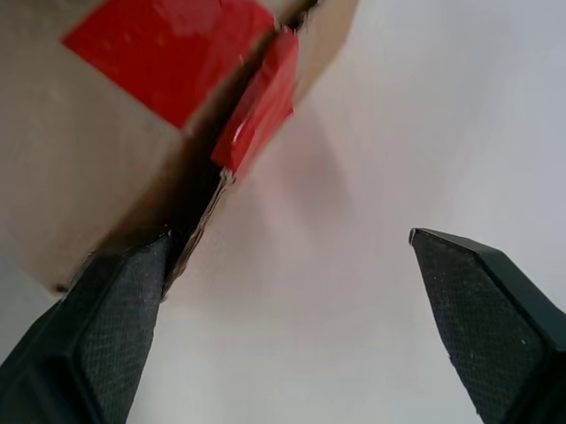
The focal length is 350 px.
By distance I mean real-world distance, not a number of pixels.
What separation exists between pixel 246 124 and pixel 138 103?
28 millimetres

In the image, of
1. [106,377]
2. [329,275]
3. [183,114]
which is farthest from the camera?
[329,275]

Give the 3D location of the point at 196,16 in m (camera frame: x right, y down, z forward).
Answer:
(-0.022, -0.053, 0.093)

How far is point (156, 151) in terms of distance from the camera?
0.281 ft

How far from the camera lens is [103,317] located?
0.202 ft

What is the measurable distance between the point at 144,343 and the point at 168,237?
2.8 centimetres

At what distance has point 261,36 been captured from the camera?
0.094 meters

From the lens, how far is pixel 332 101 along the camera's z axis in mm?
156

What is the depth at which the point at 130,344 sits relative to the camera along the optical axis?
7.3cm

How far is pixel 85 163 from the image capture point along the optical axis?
0.279ft

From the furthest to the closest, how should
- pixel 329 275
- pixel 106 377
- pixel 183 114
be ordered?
pixel 329 275 → pixel 183 114 → pixel 106 377

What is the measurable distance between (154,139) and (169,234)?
2.7cm

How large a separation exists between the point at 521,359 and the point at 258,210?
0.101 meters

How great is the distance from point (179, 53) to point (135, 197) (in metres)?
0.040

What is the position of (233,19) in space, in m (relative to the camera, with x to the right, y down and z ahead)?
(-0.012, -0.052, 0.093)

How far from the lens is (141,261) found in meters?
0.076

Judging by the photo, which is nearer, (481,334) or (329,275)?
(481,334)

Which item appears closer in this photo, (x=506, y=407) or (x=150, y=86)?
(x=506, y=407)

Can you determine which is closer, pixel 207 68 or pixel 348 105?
pixel 207 68

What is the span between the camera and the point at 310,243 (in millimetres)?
141

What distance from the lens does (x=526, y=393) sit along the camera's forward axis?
0.060 meters

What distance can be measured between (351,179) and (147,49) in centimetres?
9.1

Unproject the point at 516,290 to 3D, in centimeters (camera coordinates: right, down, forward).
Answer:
(4.6, 1.5, 6.6)
